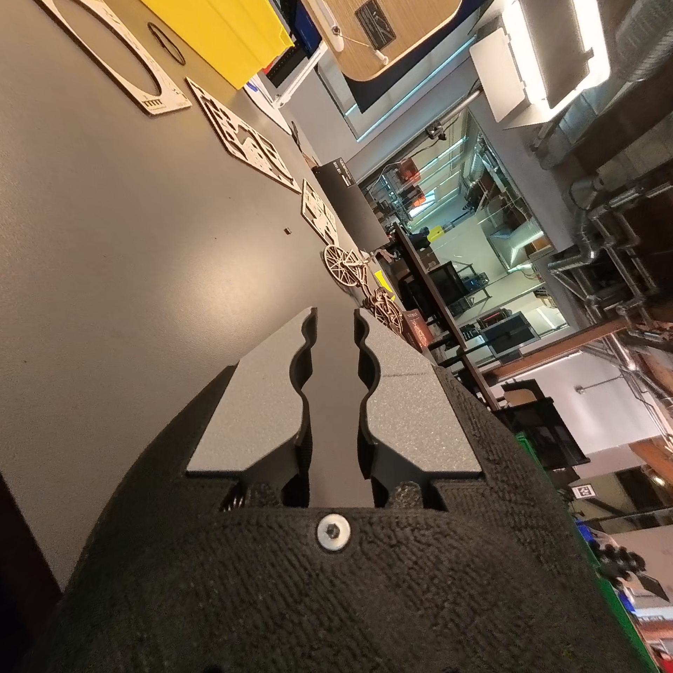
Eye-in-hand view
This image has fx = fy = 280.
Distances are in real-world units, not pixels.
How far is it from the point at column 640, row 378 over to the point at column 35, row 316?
266.6 in

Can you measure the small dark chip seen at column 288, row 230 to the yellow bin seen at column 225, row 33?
10.8 in

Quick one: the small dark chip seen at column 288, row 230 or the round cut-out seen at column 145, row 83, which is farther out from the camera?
The small dark chip

